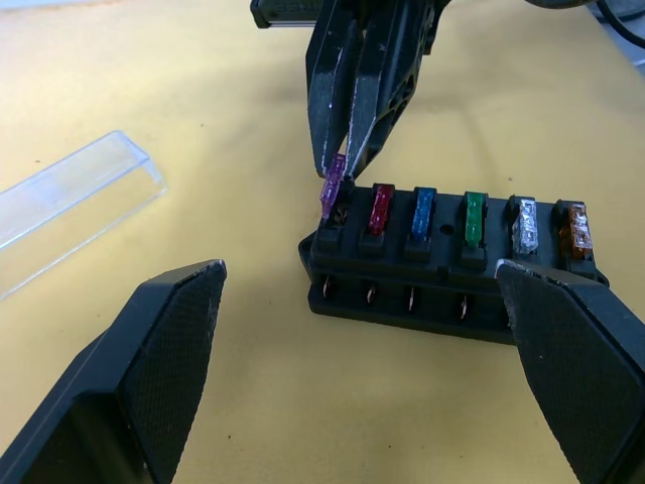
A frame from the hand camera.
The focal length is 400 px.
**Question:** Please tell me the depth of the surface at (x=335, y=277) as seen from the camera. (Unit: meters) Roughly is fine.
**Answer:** 0.15 meters

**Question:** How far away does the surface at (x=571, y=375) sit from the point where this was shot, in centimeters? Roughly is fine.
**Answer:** 7 centimeters

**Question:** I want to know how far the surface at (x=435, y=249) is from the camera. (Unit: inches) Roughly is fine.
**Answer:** 5 inches

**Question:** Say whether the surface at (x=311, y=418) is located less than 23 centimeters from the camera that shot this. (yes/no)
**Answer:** yes

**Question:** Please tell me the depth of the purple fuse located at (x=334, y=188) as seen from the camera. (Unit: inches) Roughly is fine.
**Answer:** 6 inches

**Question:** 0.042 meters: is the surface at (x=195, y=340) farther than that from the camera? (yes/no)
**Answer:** yes

